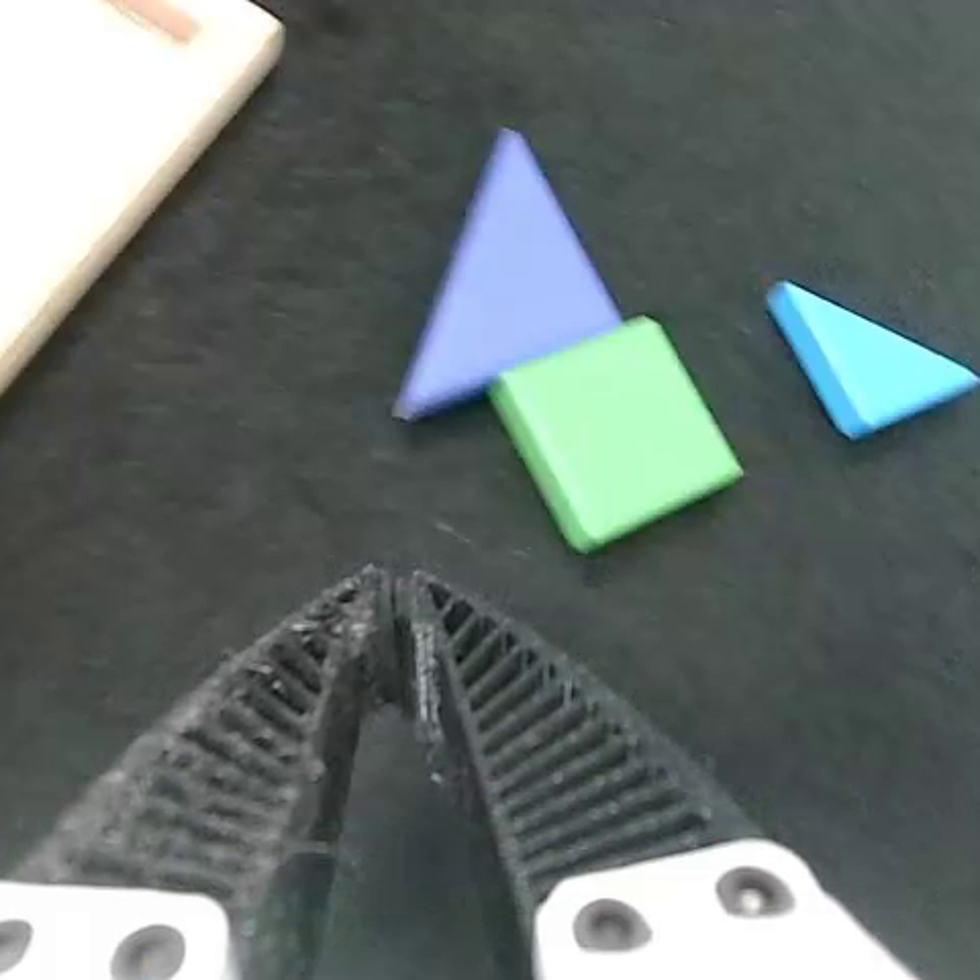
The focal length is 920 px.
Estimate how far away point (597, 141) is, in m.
0.203
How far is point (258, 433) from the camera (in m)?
0.163
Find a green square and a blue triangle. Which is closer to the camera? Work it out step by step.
Green square: at (615, 429), depth ≈ 17.2 cm
Blue triangle: at (860, 366), depth ≈ 19.4 cm
Depths: 17.2 < 19.4
Answer: green square
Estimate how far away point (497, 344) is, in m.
0.174
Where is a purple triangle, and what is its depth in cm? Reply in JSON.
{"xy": [507, 276], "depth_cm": 17.8}
